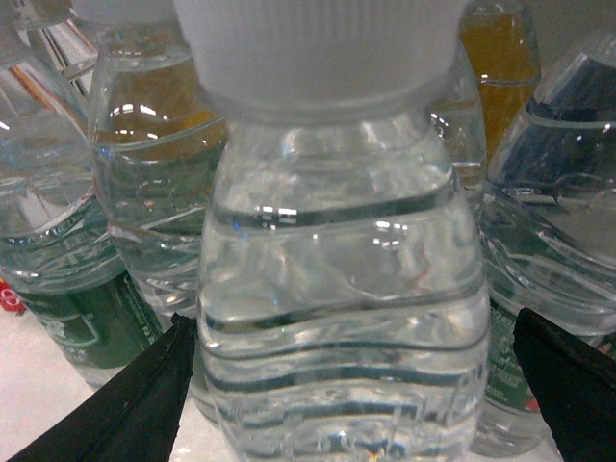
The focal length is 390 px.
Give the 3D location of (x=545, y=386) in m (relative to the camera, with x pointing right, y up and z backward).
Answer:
(0.054, -0.034, -0.089)

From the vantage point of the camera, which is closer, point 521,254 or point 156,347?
point 156,347

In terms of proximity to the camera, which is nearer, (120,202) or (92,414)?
(92,414)

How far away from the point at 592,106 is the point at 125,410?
0.425 ft

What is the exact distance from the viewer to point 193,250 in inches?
4.85

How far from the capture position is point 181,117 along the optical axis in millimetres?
110

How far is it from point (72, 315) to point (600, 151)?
194 mm

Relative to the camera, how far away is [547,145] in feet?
0.36

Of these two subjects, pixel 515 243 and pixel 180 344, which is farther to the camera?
pixel 515 243

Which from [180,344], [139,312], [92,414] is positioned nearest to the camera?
[92,414]

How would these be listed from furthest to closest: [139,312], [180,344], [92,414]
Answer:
[139,312], [180,344], [92,414]

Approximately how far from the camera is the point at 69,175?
0.13 metres

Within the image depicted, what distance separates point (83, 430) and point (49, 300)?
115 millimetres

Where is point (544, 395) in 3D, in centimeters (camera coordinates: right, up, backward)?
(5.5, -3.6, -9.0)

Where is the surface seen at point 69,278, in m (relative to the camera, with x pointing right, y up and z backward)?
(-0.096, -0.014, -0.150)

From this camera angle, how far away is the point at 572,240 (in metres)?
0.11

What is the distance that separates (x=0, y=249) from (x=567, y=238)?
19.4 cm

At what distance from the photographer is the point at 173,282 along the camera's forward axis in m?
0.13

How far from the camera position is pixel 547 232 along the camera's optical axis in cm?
11.3

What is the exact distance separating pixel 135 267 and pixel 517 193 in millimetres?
128

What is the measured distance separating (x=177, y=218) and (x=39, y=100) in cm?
6.2

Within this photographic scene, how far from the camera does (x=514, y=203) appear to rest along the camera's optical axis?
11.8 centimetres

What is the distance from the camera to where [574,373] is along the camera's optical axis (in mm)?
79
